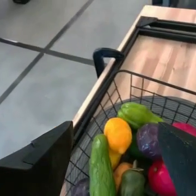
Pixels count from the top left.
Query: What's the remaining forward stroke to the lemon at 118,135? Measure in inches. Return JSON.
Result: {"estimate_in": 7.2}
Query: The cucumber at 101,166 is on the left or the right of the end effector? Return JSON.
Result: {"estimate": "left"}
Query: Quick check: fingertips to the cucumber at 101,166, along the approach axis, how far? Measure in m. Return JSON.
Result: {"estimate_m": 0.137}
